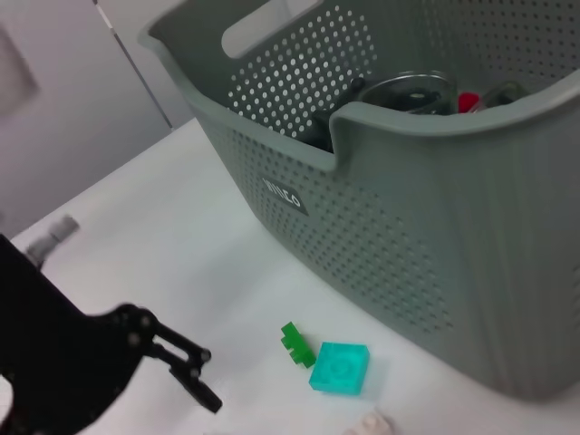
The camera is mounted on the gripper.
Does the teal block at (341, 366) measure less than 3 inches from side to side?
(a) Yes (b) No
a

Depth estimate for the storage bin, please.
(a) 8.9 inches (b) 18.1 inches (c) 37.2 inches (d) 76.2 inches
a

